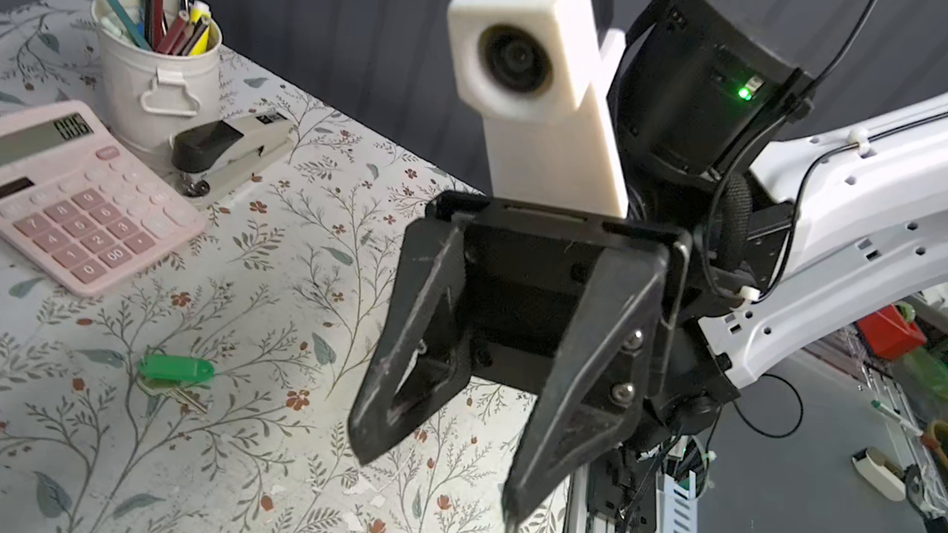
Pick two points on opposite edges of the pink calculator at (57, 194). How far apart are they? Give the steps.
Physical size ≈ 12.1 cm
Opposite edges: (12, 243), (111, 137)
Size in the image = √((111 - 12)² + (243 - 137)²) = 145 px
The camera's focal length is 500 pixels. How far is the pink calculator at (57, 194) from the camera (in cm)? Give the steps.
Depth = focal length × physical size / size in the image = 500 × 12.1 / 145 = 41.7 cm
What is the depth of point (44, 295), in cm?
37.2
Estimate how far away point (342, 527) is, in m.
0.365
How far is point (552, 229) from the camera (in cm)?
17.5
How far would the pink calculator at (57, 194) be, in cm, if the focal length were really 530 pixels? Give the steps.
Depth = focal length × physical size / size in the image = 530 × 12.1 / 145 = 44.2 cm
